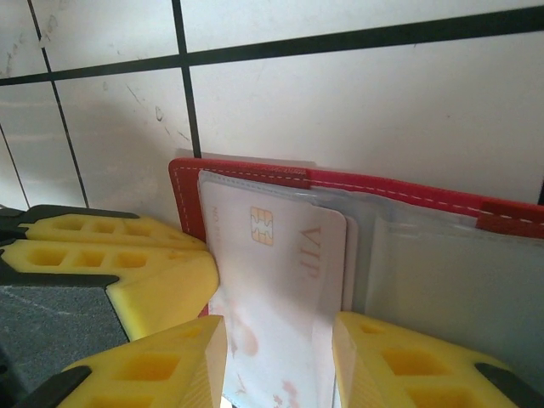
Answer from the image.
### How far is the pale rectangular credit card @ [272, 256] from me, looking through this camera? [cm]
approx. 10.3cm

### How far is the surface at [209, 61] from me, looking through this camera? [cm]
approx. 10.3cm

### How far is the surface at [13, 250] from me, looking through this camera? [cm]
approx. 10.0cm

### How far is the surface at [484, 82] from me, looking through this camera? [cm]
approx. 6.4cm

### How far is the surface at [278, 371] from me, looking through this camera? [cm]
approx. 11.8cm

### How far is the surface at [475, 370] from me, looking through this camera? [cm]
approx. 6.3cm

